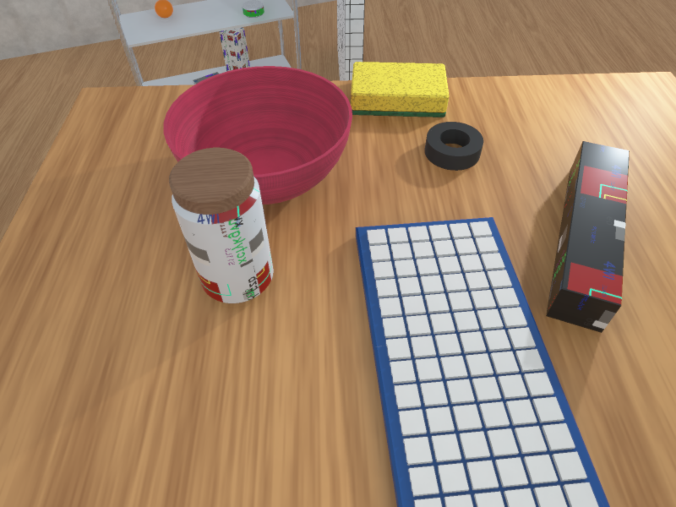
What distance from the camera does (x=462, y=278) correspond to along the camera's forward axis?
16.66 inches

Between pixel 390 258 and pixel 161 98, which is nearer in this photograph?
pixel 390 258

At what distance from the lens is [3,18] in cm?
230.2

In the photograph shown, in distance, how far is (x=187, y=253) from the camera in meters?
0.466

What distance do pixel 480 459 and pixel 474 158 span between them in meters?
0.313

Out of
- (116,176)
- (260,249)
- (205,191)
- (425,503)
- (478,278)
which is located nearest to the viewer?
(425,503)

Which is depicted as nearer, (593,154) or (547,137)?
(593,154)

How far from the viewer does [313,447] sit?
1.151 feet

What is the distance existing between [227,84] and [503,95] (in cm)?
33.4

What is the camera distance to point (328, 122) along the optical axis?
20.89 inches

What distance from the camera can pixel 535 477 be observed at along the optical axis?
1.052 ft

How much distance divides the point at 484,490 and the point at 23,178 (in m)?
2.032

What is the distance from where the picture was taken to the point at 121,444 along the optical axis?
0.353 metres

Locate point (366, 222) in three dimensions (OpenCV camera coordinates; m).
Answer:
(0.027, -0.030, 0.489)

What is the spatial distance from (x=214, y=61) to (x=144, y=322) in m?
2.236

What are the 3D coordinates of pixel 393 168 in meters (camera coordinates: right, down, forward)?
(0.059, -0.090, 0.540)

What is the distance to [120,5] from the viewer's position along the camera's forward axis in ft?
7.989
